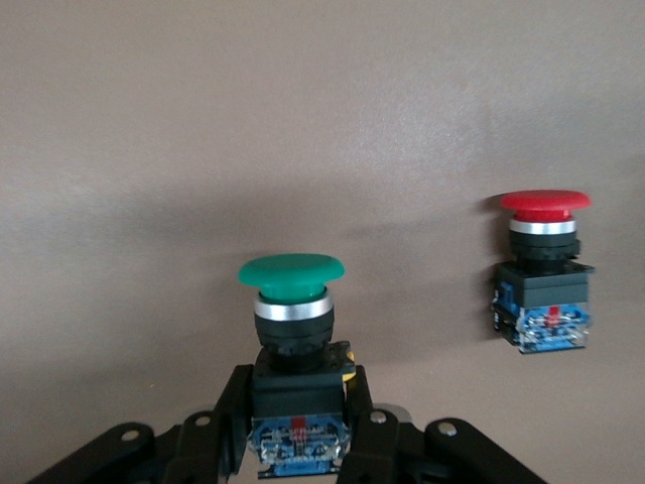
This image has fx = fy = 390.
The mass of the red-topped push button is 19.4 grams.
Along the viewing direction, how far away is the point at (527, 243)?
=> About 18.6cm
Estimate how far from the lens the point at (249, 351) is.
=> About 22.0cm
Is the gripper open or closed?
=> The gripper appears to be closed around the green-topped push button.
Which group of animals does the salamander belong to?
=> Amphibians
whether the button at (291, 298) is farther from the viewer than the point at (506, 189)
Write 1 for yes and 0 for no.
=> 0
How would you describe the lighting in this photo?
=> The lighting is soft and somewhat dim, with faint shadows and a gentle sheen on the surface.
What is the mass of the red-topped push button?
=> The mass of the red-topped push button is 19.4 grams.
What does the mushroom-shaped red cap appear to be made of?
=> The red cap appears to be made of plastic.
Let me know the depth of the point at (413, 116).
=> About 20.0cm
